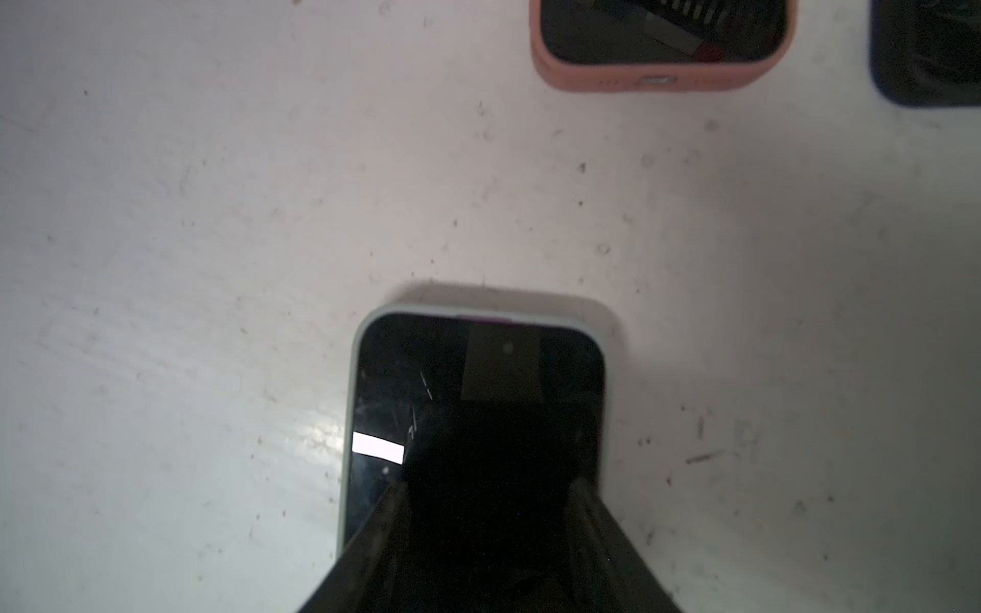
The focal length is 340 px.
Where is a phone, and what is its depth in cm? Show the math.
Position in the image: (478, 366)
Edges: (347, 425), (600, 446)
Apparent size = sqrt((600 - 347)^2 + (446 - 425)^2) = 254 px
Real size ≈ 6.7 cm
Distance = focal length * real size / apparent size = 340 * 6.7 / 254 = 9.0 cm
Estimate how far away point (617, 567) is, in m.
0.064
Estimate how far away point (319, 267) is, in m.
0.099
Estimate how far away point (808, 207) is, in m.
0.095
